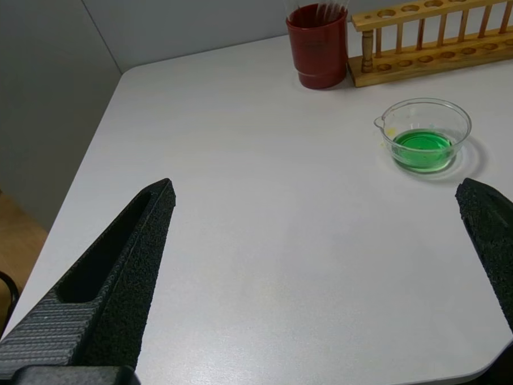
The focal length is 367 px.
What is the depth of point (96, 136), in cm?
53.3
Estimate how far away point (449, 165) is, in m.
0.376
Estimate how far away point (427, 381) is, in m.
0.247
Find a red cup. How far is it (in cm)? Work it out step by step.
Position in the image: (317, 45)
Endpoints: (290, 45), (346, 45)
Size in pixels = 346 − 290 = 56 px
Physical size ≈ 7.4 cm
Distance from the camera = focal length × physical size ÷ size in pixels = 367 × 7.4 ÷ 56 = 48.5 cm
